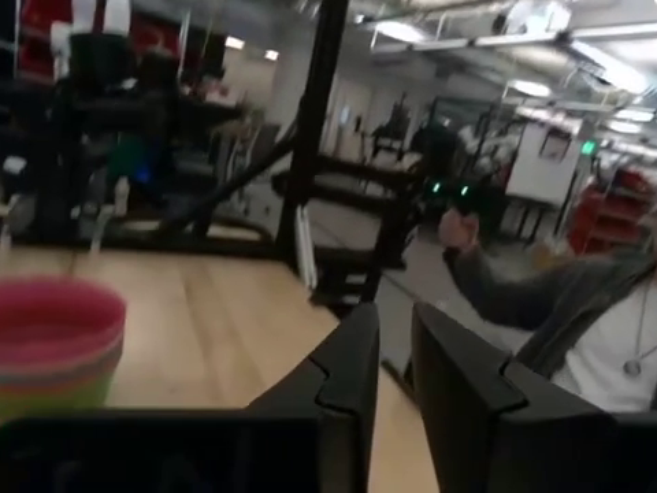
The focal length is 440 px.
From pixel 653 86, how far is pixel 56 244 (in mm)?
5913

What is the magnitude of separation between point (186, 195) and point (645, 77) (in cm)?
500.1

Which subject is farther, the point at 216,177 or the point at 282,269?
the point at 216,177

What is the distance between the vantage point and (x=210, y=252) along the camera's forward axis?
2.608 feet

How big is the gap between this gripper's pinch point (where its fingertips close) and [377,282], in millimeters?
844

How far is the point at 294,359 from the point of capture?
1.687 feet

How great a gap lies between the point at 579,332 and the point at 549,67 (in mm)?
5082

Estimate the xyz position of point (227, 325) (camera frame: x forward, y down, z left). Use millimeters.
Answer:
(560, 98, 124)

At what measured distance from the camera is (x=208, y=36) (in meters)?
4.889

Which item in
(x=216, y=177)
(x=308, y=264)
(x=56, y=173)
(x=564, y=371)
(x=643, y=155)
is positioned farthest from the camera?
(x=643, y=155)

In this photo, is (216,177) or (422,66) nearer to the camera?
(216,177)

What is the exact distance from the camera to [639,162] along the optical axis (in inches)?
192.36

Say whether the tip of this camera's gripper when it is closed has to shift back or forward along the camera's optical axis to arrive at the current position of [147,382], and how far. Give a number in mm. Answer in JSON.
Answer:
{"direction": "forward", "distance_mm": 307}

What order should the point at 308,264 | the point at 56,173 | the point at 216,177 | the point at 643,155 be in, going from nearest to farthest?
the point at 56,173 → the point at 308,264 → the point at 216,177 → the point at 643,155

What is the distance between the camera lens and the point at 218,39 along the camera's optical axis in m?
4.845

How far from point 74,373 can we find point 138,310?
23.8cm

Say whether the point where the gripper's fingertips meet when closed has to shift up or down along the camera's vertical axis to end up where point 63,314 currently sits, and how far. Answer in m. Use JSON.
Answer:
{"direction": "down", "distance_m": 0.036}

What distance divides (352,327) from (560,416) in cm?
4.3

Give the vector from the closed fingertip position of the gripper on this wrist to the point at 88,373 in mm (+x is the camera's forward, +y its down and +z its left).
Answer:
(215, 69, 188)

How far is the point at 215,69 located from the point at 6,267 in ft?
15.526

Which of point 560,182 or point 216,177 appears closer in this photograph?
point 216,177

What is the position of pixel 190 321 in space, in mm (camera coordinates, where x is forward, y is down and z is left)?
(548, 90, 165)

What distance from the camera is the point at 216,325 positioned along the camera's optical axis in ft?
1.817

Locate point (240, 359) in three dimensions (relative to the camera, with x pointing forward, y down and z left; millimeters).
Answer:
(489, 123, 95)

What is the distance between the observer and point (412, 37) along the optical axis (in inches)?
205.05

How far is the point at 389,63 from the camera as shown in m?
5.304

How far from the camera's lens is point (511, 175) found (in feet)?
16.930
